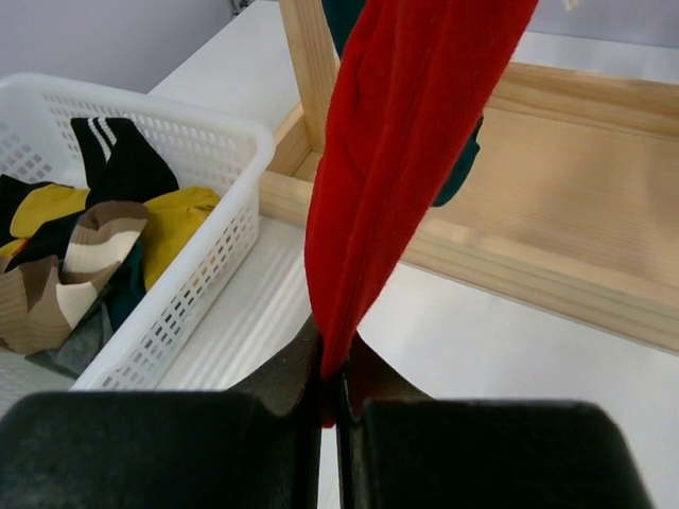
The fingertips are 0.165 metres off the tabletop.
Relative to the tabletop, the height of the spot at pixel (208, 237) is 0.103 metres.
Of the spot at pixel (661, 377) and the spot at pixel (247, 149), the spot at pixel (247, 149) is higher.
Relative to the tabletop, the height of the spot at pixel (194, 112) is 0.103 metres.
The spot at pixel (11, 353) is 0.023 metres above the tabletop.
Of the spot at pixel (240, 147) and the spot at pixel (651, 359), the spot at pixel (240, 147) is higher.
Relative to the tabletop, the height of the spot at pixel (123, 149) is 0.075 metres.
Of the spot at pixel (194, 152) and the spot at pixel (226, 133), the spot at pixel (194, 152) is lower.
